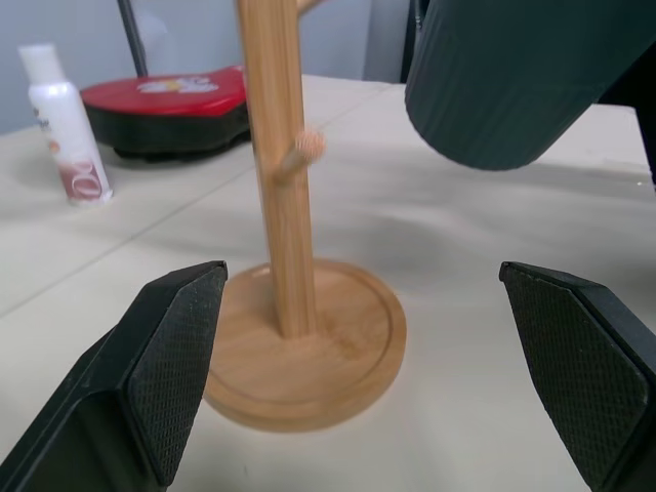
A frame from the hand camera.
Please tell me the depth of the spot at pixel (149,387) as seen from the camera. I need it in inches.
Answer:
2.4 in.
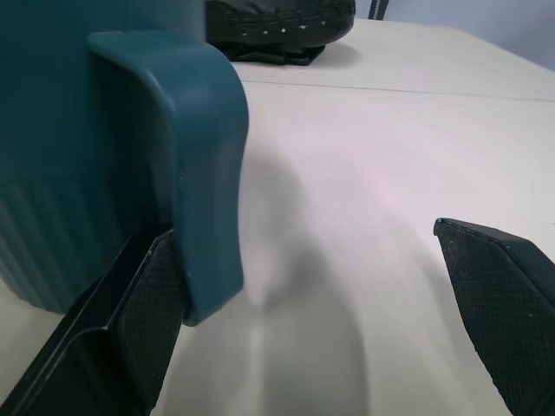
Please tell me the depth of the spot at pixel (512,352) as seen from the camera. I need it in inches.
Answer:
2.6 in.
